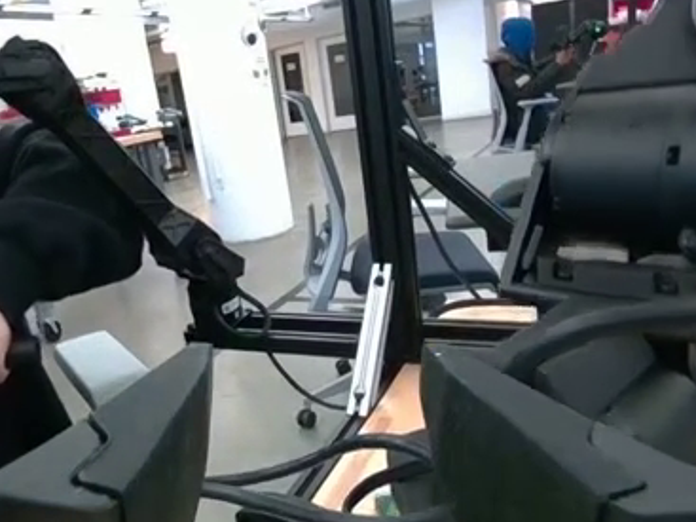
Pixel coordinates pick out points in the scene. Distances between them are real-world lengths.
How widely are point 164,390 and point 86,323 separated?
3.554 metres

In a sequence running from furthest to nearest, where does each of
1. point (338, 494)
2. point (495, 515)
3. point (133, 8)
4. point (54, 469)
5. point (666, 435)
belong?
1. point (133, 8)
2. point (338, 494)
3. point (666, 435)
4. point (495, 515)
5. point (54, 469)

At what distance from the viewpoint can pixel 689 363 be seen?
0.624 ft

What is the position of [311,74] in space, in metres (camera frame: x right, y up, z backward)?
(-0.309, 1.517, -5.041)

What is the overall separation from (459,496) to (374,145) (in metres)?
0.513

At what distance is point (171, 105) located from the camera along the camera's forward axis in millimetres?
5087

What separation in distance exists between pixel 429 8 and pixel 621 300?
520.2cm

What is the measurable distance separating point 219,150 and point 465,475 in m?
4.134

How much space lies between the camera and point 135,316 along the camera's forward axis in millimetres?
3354

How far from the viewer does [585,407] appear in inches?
6.53

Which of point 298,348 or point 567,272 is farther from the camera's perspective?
point 298,348

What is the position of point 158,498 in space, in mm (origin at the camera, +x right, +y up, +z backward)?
(-22, -28, -70)

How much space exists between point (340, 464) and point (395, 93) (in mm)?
326

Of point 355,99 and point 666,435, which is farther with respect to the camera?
point 355,99

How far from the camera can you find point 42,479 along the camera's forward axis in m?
0.057

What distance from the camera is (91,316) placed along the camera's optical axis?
3435 millimetres

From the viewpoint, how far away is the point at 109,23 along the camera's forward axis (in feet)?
15.703

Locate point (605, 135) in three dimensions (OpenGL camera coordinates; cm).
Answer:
(8.1, 4.0, -20.9)

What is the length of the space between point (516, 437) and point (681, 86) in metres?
0.169

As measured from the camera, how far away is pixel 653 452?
0.235ft

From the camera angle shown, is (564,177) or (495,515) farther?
(564,177)

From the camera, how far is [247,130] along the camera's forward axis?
4.035 m

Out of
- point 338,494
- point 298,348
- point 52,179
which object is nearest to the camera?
point 338,494
